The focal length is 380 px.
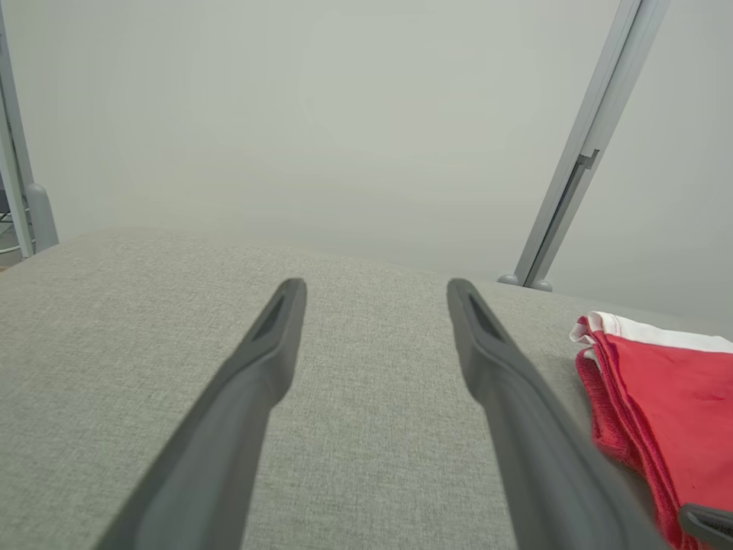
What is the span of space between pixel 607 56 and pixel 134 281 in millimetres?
701

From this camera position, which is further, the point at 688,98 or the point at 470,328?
the point at 688,98

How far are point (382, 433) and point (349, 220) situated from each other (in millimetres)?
535

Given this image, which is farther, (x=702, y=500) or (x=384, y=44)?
(x=384, y=44)

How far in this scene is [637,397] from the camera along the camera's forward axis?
8.87 inches

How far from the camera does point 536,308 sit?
15.28 inches

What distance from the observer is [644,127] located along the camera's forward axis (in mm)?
577

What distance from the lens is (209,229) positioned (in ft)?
2.507

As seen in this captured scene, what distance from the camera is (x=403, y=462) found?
0.212 m

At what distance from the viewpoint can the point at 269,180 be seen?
0.702 meters

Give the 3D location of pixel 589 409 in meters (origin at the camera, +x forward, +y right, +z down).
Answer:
(0.259, 0.159, 0.097)

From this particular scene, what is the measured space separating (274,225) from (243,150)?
150mm

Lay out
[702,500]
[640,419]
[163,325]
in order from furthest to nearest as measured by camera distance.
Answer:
[163,325]
[640,419]
[702,500]

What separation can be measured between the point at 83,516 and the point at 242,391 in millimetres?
170

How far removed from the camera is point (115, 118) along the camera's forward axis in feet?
2.233

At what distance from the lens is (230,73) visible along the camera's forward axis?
2.036 ft

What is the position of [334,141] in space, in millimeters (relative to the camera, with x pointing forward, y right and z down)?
(653, -57, -235)

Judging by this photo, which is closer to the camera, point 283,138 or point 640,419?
point 640,419

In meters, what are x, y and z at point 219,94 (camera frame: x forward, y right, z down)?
(0.639, -0.251, -0.310)

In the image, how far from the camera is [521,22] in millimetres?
532

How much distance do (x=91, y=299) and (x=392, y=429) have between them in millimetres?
259

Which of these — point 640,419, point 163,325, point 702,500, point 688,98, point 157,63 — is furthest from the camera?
point 157,63

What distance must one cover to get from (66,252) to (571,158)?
2.357 feet
